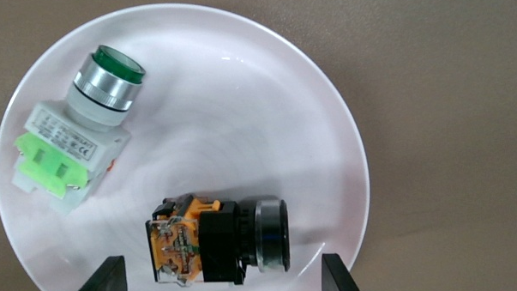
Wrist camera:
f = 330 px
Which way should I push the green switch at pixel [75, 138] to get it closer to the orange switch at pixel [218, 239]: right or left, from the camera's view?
right
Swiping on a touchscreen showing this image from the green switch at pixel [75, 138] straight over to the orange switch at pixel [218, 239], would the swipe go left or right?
right
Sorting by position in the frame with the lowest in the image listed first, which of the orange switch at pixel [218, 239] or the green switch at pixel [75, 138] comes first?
the orange switch
